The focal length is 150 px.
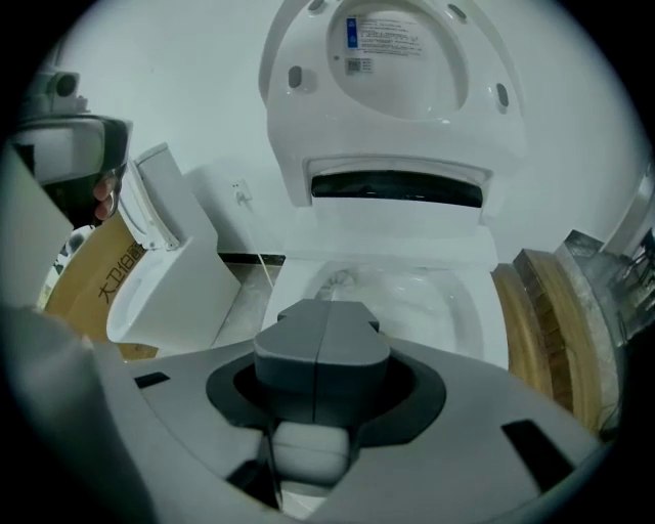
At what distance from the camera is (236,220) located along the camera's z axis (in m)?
0.630

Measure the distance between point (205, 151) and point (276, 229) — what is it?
0.413m

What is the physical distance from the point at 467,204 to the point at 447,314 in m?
0.221

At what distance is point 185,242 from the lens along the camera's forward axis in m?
0.442

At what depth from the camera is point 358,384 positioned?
59 millimetres

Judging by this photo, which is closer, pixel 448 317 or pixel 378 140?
pixel 378 140

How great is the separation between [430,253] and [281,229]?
21.72 inches

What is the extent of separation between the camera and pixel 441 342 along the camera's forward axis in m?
0.253

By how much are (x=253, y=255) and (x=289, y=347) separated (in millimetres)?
848

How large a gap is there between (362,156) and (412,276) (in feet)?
0.888

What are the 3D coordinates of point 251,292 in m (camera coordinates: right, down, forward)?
(-0.397, 0.176, 0.760)

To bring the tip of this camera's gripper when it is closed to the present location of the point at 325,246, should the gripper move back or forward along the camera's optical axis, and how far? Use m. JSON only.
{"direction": "forward", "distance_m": 0.162}

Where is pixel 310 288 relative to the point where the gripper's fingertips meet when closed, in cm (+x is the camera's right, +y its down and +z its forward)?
(-2.1, -0.3, 15.4)

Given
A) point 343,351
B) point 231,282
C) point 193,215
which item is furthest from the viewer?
point 231,282

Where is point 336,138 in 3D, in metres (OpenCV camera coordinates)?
(0.013, -0.167, 0.184)

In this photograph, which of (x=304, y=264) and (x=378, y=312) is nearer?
(x=304, y=264)

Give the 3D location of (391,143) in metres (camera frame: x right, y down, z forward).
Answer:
(0.088, -0.156, 0.173)

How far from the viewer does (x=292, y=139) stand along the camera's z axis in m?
0.194

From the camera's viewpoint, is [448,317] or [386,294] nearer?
[448,317]

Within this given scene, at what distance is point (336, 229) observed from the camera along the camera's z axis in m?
0.266

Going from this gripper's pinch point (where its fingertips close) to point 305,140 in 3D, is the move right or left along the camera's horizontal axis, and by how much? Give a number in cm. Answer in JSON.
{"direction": "left", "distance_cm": 2.4}

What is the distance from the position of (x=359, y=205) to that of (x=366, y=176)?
49 mm

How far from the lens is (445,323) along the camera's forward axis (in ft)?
0.864

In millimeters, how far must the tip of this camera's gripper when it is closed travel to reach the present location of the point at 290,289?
158

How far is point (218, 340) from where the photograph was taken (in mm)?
600

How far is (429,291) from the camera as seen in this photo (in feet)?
1.012

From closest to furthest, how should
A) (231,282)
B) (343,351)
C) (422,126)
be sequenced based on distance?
1. (343,351)
2. (422,126)
3. (231,282)
